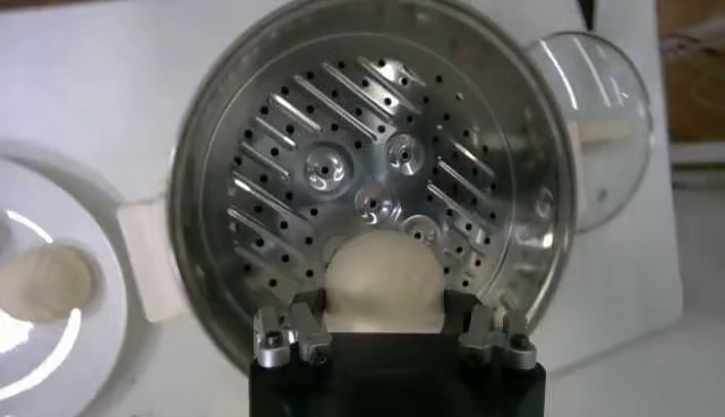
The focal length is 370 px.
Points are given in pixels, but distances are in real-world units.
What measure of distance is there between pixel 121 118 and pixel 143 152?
1.64 inches

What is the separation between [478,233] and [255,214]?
0.667 ft

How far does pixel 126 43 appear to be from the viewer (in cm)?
39.8

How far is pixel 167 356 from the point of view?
0.431 meters

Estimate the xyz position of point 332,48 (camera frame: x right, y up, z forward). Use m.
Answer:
(-0.027, 0.129, 0.294)

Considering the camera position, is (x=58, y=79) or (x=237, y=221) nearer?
(x=237, y=221)

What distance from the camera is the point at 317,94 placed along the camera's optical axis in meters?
0.303

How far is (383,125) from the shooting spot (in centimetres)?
31.9

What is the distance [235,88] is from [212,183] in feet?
0.235

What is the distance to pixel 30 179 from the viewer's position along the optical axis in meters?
0.370

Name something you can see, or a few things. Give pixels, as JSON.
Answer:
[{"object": "bun", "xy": [381, 283]}]

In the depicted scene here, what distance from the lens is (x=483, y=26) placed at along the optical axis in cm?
25.8

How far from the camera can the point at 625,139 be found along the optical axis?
55.1cm

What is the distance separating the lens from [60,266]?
388 mm

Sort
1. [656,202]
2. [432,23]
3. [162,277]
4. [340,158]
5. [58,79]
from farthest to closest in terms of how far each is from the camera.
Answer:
[656,202], [58,79], [340,158], [432,23], [162,277]

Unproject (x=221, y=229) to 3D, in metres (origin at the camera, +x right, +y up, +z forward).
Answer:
(-0.113, -0.015, 0.287)

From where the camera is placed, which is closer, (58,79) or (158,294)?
(158,294)

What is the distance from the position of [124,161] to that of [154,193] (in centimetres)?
4.6
